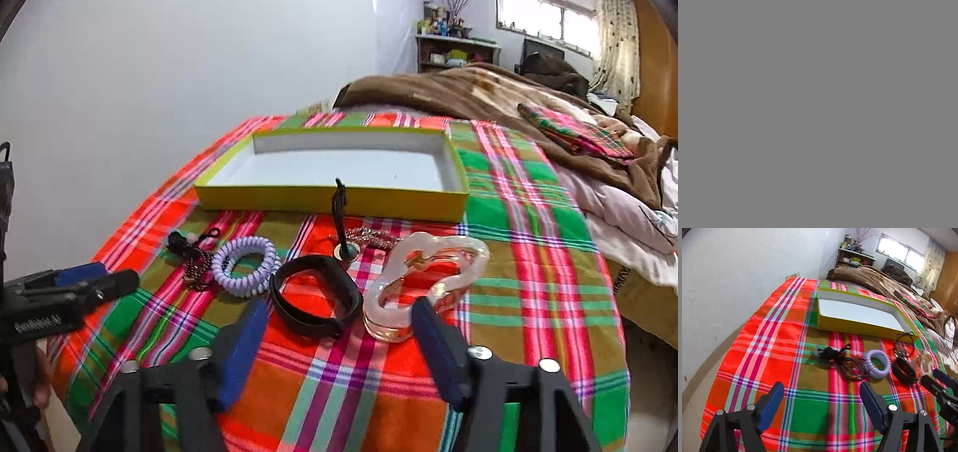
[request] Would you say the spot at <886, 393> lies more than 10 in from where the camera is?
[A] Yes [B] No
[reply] [B]
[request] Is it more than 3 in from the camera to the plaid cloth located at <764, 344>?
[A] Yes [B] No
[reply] [A]
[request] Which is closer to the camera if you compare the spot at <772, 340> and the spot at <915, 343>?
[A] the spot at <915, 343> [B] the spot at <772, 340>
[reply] [B]
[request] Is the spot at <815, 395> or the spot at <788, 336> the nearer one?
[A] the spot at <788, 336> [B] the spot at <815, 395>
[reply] [B]
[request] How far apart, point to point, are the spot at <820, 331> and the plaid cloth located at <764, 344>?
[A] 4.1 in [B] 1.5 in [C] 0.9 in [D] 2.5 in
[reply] [A]
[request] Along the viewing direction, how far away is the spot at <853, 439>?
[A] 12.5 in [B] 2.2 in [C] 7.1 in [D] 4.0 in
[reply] [D]
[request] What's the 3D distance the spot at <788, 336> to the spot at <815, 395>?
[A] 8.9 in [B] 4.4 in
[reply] [B]
